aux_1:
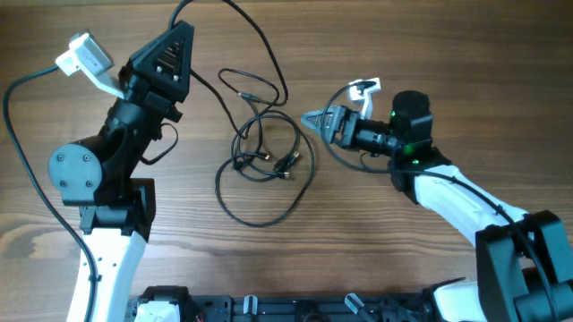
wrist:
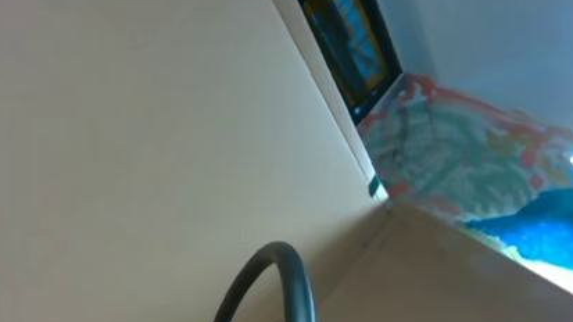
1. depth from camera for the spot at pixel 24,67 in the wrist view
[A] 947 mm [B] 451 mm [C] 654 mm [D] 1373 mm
[B]
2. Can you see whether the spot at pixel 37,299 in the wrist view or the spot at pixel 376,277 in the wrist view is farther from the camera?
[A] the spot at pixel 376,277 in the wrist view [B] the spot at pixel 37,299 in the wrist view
[A]
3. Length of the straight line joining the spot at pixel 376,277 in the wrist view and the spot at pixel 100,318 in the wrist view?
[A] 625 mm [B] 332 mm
[A]
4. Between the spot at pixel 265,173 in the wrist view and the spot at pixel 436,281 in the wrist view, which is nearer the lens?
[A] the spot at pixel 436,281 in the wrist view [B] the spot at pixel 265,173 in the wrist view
[B]
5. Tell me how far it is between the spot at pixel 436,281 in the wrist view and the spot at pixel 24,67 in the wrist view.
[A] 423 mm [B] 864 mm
[B]
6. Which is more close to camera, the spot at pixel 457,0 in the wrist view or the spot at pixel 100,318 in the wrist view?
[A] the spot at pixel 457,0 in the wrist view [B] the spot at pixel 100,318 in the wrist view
[B]
